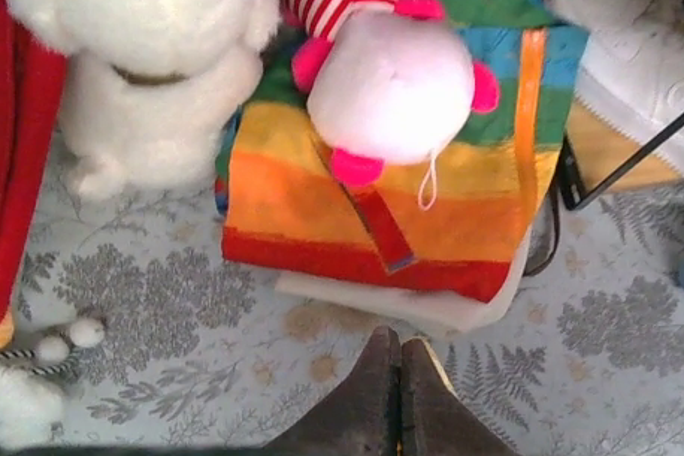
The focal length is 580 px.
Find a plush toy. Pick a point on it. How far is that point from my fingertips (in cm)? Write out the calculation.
Where the fingertips would meet: pixel (399, 346), depth ≈ 15.0 cm
Plush toy: pixel (395, 82), depth ≈ 40.0 cm
Ahead = object depth - fingertip depth = 40.0 - 15.0 = 25.0 cm
Right of the fingertips ≈ -0.6 cm
Down from the fingertips ≈ -15.7 cm
Total distance = sqrt(ahead^2 + right^2 + down^2) = sqrt(25.0^2 + (-0.6)^2 + (-15.7)^2) = 29.5 cm
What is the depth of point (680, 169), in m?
0.515
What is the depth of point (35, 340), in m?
0.413
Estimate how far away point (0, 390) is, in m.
0.348
